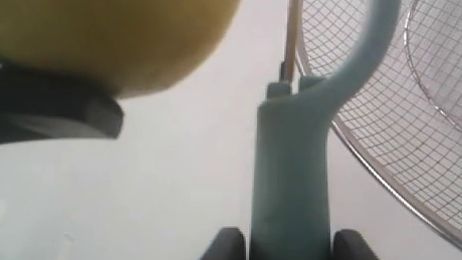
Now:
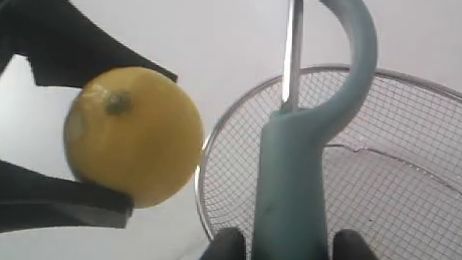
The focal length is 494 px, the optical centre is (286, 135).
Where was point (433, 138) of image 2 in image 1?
out of view
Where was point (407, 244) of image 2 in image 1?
out of view
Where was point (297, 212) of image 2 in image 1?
moved
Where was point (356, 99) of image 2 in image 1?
moved
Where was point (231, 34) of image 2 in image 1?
out of view
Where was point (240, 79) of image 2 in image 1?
out of view
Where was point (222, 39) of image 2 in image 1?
out of view
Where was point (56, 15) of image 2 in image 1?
out of view
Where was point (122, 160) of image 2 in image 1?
out of view
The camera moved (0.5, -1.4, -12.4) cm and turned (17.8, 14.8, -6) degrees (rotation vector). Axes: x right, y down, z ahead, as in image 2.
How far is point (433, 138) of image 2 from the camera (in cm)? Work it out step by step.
In image 1: out of view, so can't triangulate
Depth ≈ 42.9 cm
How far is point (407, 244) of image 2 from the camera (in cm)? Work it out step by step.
In image 1: out of view, so can't triangulate
Depth ≈ 40.0 cm
